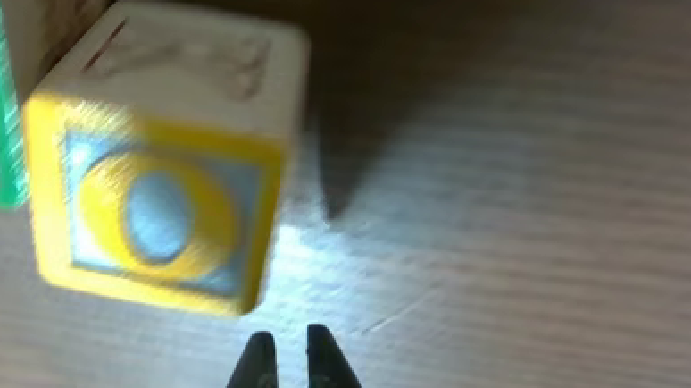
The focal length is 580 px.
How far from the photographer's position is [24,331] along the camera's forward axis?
0.128m

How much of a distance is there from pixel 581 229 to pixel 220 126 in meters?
0.073

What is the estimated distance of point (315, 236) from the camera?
4.30 inches

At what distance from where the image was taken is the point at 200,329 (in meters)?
0.127

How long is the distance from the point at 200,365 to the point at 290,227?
0.159 feet

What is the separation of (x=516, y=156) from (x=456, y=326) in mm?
42

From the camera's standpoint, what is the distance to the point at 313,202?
0.342ft

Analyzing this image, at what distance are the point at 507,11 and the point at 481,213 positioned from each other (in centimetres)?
3.6

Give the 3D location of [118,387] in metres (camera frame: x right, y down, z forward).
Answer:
(-0.056, 0.048, 0.140)

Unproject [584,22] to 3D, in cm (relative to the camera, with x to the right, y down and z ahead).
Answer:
(3.3, -2.4, 8.4)

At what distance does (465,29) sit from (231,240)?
1.79 inches

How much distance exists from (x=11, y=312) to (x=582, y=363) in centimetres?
12.5

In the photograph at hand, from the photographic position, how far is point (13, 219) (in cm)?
10.7

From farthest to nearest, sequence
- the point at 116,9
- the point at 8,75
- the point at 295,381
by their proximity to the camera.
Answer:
the point at 295,381 > the point at 116,9 > the point at 8,75

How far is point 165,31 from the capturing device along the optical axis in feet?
0.244

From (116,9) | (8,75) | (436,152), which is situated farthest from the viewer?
(436,152)

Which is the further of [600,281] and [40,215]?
[600,281]

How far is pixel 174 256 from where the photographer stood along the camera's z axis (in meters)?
0.069

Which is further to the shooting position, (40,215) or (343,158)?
(343,158)

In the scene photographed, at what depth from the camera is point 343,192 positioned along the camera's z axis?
103 millimetres

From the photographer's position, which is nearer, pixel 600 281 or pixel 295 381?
pixel 600 281

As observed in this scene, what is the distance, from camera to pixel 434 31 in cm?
8.5

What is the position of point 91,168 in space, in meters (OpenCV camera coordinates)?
(-0.029, -0.003, 0.062)
